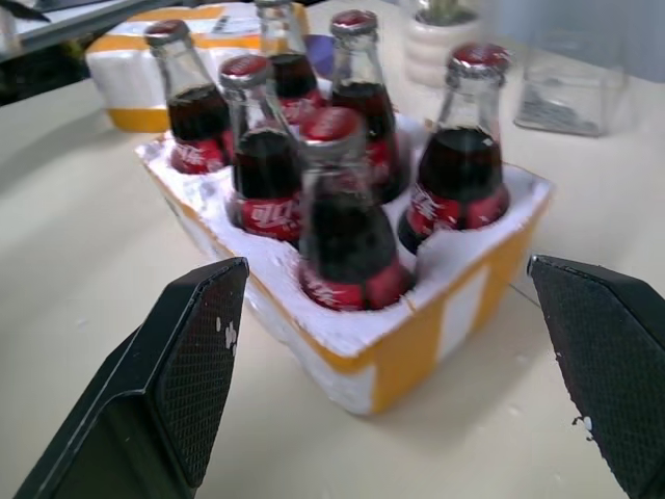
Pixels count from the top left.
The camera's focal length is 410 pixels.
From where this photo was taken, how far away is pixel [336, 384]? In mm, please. Approximately 214 mm.
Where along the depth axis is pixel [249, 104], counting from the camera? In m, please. Approximately 0.217 m.
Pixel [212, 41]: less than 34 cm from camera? No.
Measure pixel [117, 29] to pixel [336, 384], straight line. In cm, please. Approximately 58.0 cm.
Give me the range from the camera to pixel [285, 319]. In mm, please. Approximately 217 mm.
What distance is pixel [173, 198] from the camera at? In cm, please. Approximately 29.4 cm.
